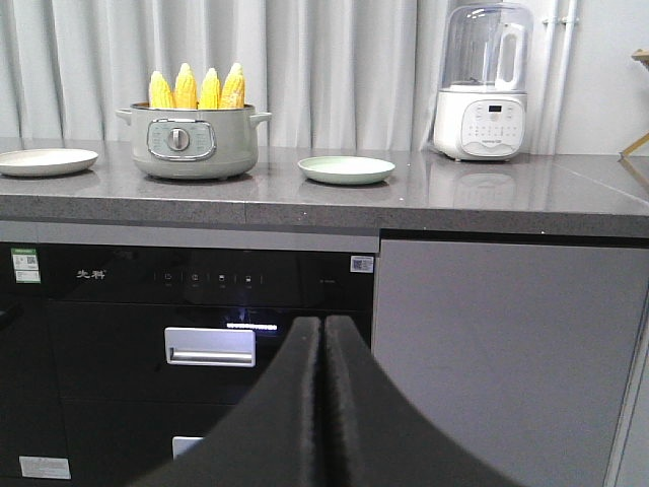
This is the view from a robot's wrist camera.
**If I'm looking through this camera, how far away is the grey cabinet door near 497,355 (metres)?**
approximately 0.902 m

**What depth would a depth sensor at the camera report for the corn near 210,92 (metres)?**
approximately 1.051 m

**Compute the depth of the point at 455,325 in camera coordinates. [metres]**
approximately 0.886 m

